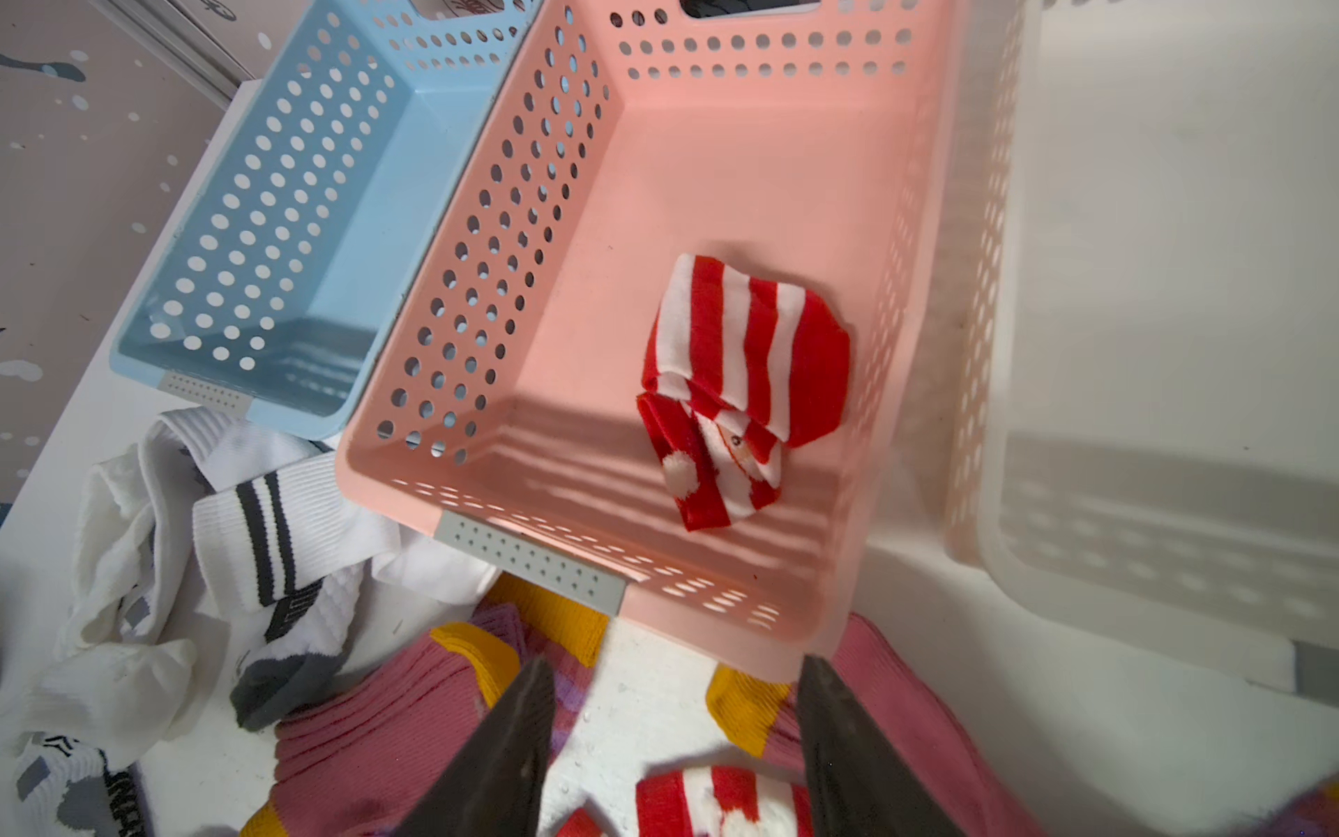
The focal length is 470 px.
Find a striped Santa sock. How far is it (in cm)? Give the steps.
Location: (746, 373)
Edges: (695, 529), (776, 282)
Apparent size = √((776 − 695)² + (529 − 282)²) = 260 px
Real size ≈ 12.0 cm
Distance = focal length × real size ÷ apparent size = 470 × 12.0 ÷ 260 = 21.7 cm
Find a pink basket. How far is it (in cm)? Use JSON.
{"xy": [750, 137], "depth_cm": 29.1}
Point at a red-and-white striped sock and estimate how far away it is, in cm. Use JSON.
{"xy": [704, 800], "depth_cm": 19.4}
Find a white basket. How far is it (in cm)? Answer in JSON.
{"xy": [1146, 472], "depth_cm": 18.9}
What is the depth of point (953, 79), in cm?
17.3
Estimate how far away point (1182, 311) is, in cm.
20.1
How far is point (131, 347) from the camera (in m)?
0.278
